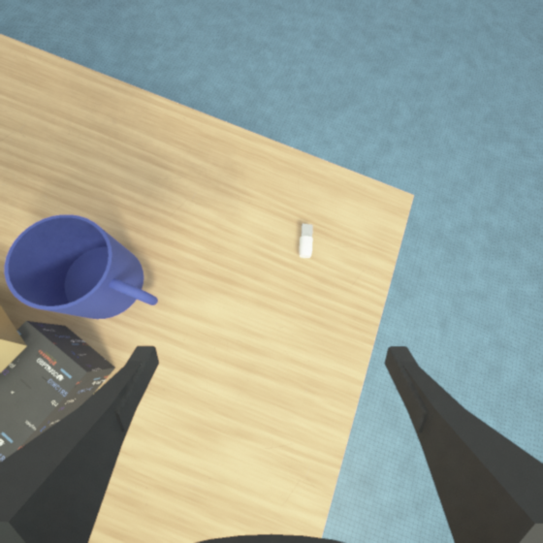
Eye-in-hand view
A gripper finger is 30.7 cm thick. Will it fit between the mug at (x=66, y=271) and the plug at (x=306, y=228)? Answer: no
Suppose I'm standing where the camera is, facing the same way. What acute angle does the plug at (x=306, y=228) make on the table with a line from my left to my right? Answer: roughly 85 deg
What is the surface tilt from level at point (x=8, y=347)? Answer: roughly 67 deg
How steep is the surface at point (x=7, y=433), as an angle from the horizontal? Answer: roughly 0 deg
